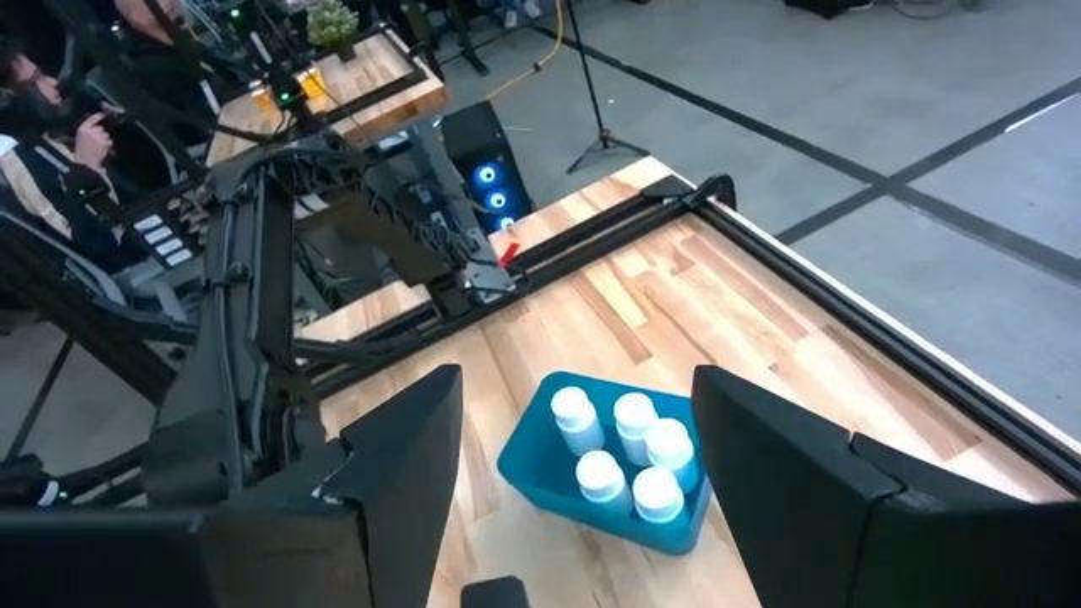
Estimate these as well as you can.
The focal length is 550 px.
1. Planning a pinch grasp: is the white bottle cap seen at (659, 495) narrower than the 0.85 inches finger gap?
No.
